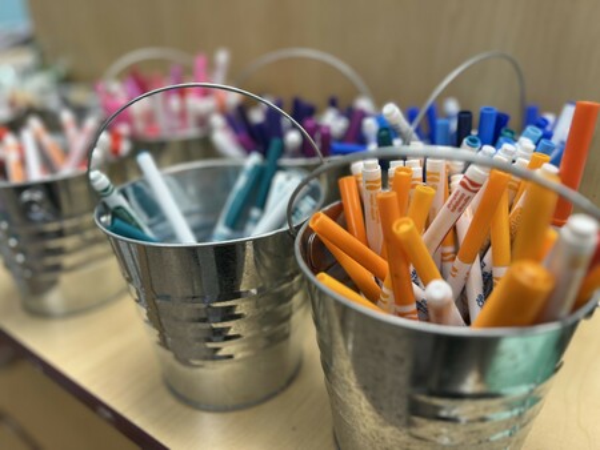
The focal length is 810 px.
Before I do anything, I need to know how wide the yellow marker seen at (478, 230) is. Use cm.
Answer: 1.0 centimetres
Could you tell me how far apart the yellow marker seen at (478, 230) and the teal marker seen at (116, 201) really are?
(A) 48.0 centimetres
(B) 22.6 centimetres
Answer: (B) 22.6 centimetres
how wide would u say the teal marker seen at (116, 201) is
Use cm.
Answer: 1.1 centimetres
Do you know how wide the blue marker seen at (239, 197) is? Use cm.
Answer: 1.3 centimetres
